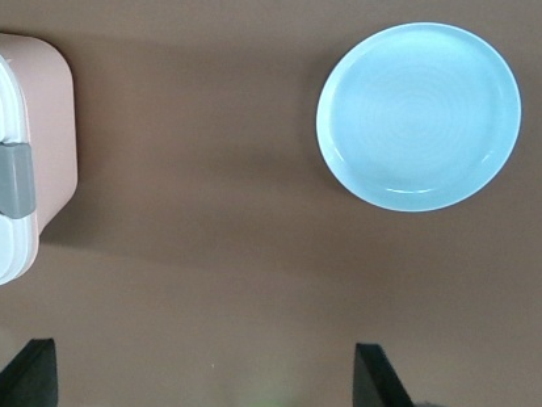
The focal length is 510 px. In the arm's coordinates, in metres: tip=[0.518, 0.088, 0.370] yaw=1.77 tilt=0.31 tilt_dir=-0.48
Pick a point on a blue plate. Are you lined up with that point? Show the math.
Blue plate: at (419, 112)
Spot straight below the gripper: (302, 102)
Error right in the picture: about 0.111 m
Error up in the picture: about -0.004 m
Picture right, in the arm's axes = (cos(yaw), sin(yaw)) = (cos(1.77), sin(1.77)) = (-0.198, 0.980)
Picture up, in the arm's axes = (-sin(yaw), cos(yaw)) = (-0.980, -0.198)
Move = error right * picture right + error up * picture up = 0.111 * (-0.198, 0.980) + (-0.004) * (-0.980, -0.198) = (-0.018, 0.110) m
Goal = tip + move = (0.518, 0.088) + (-0.018, 0.110) = (0.500, 0.198) m
Length of the move = sqrt((-0.018)^2 + 0.110^2) = 0.111 m
Lined up (within 0.02 m)? 0.111 >= 0.02, so no
